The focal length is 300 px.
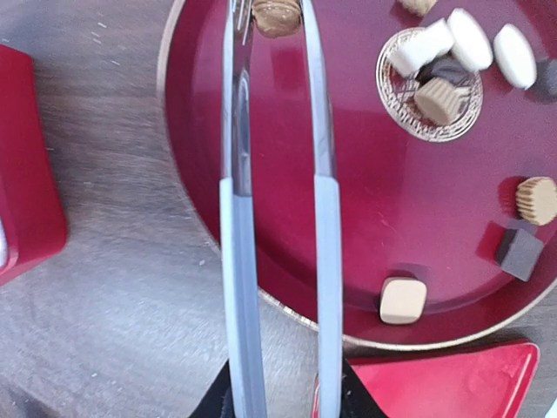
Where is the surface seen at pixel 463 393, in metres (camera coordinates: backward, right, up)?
(-0.168, 0.141, -0.145)

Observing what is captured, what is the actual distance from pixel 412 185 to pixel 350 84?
0.067m

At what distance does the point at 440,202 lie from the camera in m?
0.155

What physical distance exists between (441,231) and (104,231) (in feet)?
0.706

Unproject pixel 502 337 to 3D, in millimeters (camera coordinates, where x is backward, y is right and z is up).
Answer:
(-164, 165, -98)

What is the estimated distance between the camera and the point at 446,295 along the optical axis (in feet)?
0.523

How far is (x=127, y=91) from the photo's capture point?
16.4 cm

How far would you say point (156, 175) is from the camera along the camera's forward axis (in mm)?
169

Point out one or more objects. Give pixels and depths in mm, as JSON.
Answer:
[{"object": "round brown chocolate", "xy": [277, 16], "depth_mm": 86}, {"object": "dark cube", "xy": [520, 252], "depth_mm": 136}, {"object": "dark red plate", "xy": [392, 200], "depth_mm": 157}, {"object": "tan cube", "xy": [402, 300], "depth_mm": 152}]

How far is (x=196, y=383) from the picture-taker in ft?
0.600

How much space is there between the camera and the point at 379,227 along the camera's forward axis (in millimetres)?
159

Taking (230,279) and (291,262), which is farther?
(291,262)

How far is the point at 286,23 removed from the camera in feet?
0.288

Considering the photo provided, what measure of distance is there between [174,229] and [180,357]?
0.093m

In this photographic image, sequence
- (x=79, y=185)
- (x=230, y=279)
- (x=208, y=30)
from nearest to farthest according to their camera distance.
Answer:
(x=230, y=279), (x=208, y=30), (x=79, y=185)

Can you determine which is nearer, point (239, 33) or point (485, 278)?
point (239, 33)

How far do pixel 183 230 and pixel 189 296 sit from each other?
4.3cm

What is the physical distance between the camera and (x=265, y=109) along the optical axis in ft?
0.514
